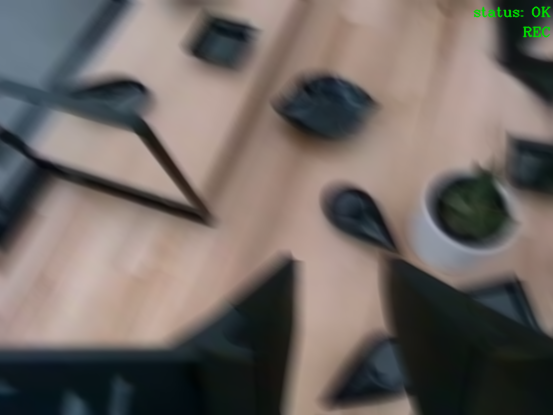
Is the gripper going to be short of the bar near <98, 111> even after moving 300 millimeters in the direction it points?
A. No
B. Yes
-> A. No
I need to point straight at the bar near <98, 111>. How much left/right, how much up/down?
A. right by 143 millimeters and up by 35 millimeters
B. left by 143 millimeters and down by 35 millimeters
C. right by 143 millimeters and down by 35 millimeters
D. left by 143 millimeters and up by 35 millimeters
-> D. left by 143 millimeters and up by 35 millimeters
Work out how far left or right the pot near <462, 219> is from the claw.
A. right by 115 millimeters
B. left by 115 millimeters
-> A. right by 115 millimeters
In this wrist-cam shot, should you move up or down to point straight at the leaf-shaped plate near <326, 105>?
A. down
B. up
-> B. up
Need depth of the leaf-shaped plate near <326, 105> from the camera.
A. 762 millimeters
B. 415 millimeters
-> B. 415 millimeters
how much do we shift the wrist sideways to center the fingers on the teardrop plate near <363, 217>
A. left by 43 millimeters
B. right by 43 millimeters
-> B. right by 43 millimeters
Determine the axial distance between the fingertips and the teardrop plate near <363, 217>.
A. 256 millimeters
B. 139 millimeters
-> A. 256 millimeters
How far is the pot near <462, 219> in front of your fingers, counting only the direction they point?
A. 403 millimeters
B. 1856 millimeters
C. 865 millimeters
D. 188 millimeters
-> D. 188 millimeters
